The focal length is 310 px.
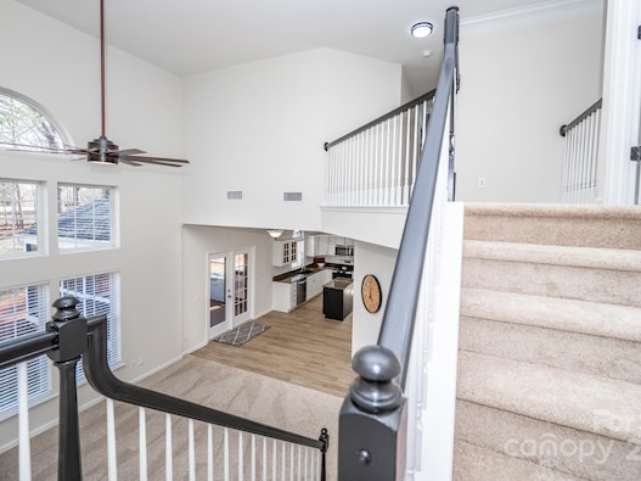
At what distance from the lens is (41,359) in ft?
14.2

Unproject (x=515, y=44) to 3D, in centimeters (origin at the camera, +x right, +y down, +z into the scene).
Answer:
(239, -240, 377)

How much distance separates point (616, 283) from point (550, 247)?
0.86 feet

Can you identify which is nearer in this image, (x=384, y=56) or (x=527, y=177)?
(x=527, y=177)

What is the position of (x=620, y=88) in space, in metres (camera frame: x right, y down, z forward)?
(2.05, -1.04, 2.08)

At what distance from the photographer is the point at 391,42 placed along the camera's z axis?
447 centimetres

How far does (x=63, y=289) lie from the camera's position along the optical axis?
14.7ft

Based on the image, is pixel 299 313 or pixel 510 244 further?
pixel 299 313

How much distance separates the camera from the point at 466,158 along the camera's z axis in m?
4.03

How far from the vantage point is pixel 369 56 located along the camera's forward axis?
4885 millimetres

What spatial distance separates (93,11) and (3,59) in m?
1.15

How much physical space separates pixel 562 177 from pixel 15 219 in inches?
261

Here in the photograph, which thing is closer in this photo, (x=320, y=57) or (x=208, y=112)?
(x=320, y=57)

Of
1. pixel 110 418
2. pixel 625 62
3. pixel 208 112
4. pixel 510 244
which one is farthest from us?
pixel 208 112

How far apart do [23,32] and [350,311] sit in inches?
329

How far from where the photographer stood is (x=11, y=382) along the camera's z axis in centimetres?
398

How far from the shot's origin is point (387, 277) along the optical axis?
423 cm

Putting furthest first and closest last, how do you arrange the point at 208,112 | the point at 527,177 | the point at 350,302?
the point at 350,302 → the point at 208,112 → the point at 527,177

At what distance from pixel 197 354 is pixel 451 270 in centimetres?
650

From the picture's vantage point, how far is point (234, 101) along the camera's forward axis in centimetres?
543

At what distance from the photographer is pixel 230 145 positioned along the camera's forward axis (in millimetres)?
5489

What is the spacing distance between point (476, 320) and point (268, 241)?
823 cm

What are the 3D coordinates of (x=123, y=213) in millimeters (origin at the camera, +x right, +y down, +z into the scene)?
(-3103, -422, 5056)
